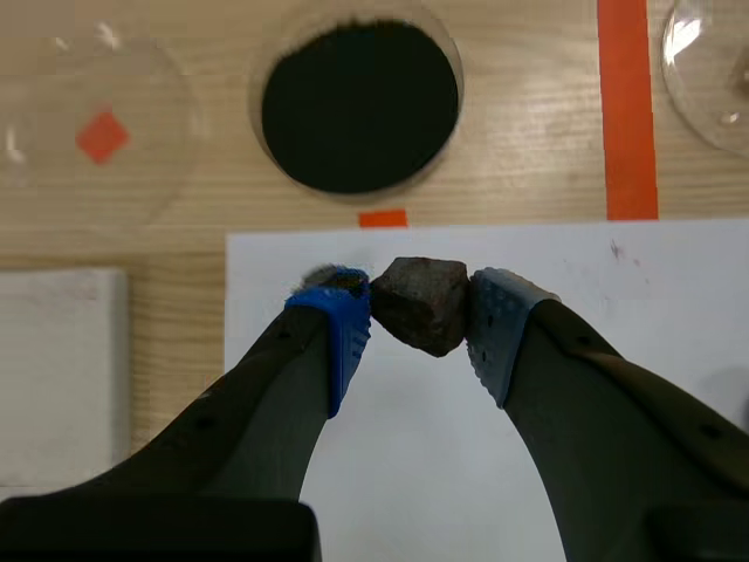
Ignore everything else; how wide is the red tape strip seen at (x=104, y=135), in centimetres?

2.1 cm

